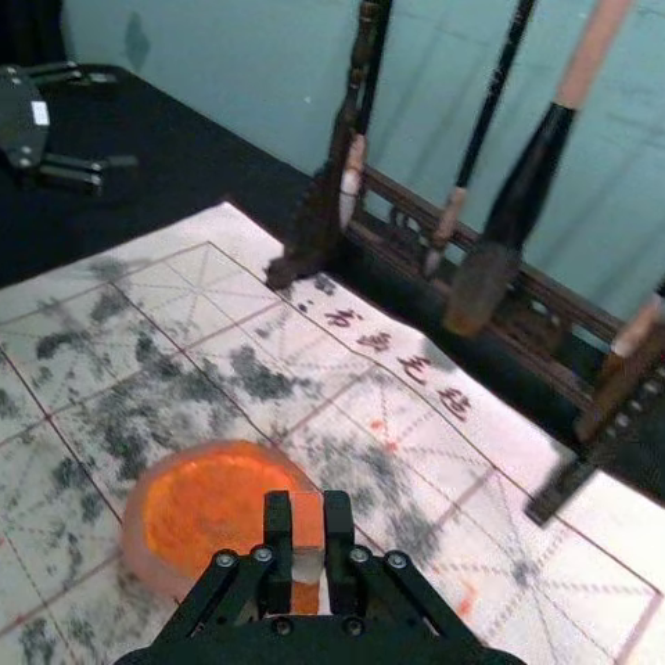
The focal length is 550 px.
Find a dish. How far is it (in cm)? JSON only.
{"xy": [204, 503], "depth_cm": 29.2}
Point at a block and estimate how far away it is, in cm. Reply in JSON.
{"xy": [308, 520], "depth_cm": 15.6}
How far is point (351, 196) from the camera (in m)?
0.391
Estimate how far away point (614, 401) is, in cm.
28.5
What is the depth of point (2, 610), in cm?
25.8
